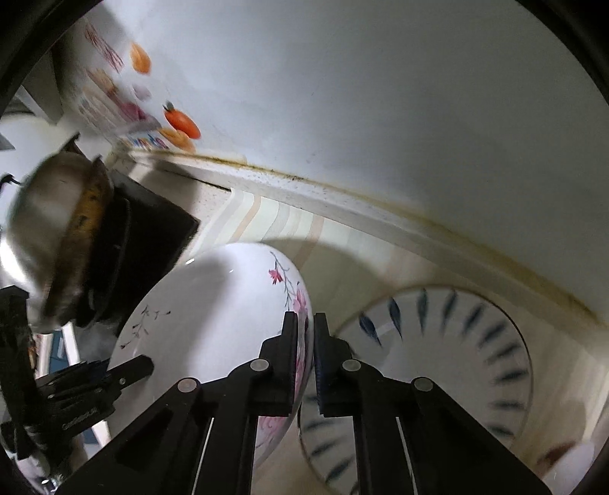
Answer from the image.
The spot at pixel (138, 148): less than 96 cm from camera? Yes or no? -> Yes.
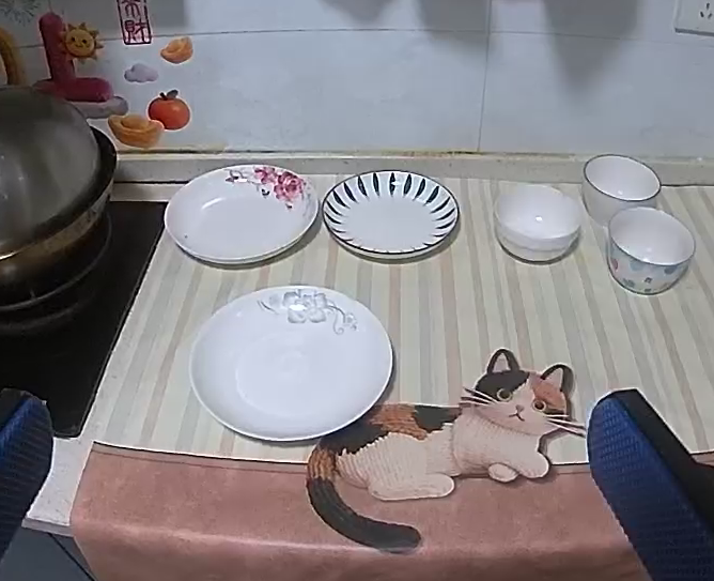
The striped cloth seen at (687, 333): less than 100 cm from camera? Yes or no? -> Yes.
